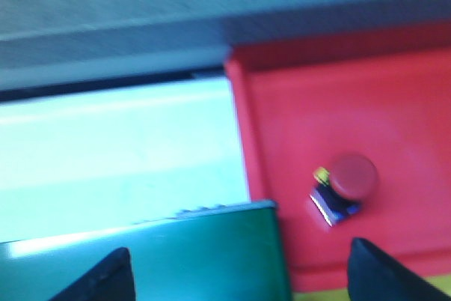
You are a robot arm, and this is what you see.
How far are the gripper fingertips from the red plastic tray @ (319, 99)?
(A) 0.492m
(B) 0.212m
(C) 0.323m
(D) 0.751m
C
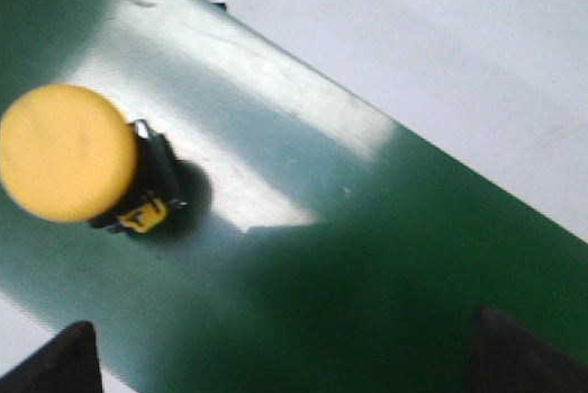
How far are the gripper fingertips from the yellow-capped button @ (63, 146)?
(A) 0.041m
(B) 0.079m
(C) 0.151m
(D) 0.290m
B
